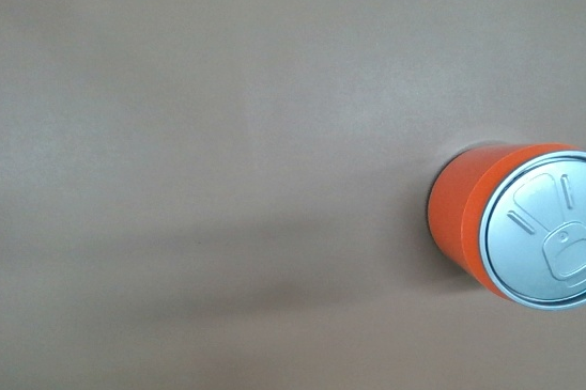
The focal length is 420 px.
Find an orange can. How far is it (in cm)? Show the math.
Pixel: (539, 220)
Endpoints: (506, 297), (561, 144)
Span in pixels = sqrt((561 - 506)^2 + (297 - 144)^2) = 163 px
Real span: about 16.4 cm
Distance = focal length * real span / span in pixels = 420 * 16.4 / 163 = 42.3 cm
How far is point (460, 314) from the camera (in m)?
0.652
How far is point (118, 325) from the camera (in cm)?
66.0
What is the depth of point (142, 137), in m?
0.589
